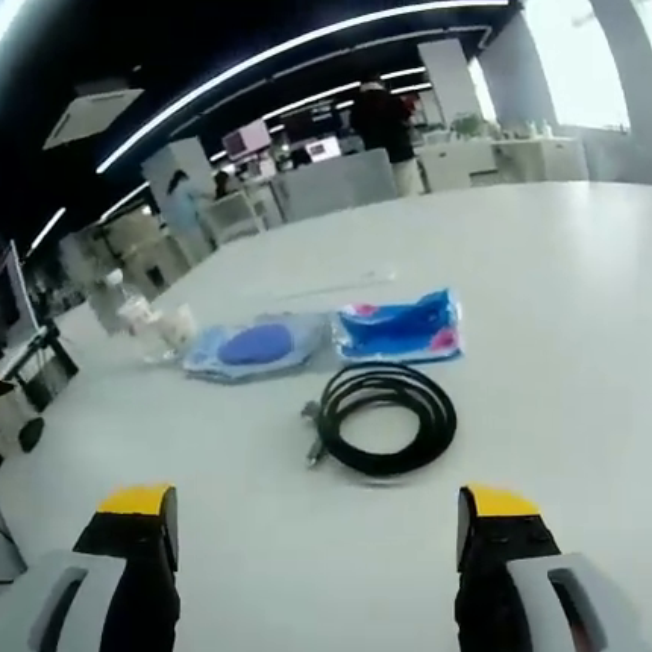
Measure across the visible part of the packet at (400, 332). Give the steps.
Physical size ≈ 13.5 cm
Endpoints: (336, 344), (458, 322)
Size in pixels = √((458 - 336)² + (344 - 322)²) = 124 px
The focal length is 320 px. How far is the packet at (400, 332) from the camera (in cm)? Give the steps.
Depth = focal length · physical size / size in pixels = 320 · 13.5 / 124 = 34.8 cm
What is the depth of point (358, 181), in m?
1.121
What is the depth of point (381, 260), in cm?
54.6
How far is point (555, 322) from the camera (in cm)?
27.1
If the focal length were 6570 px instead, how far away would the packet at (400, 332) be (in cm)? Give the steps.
Depth = focal length · physical size / size in pixels = 6570 · 13.5 / 124 = 715.3 cm
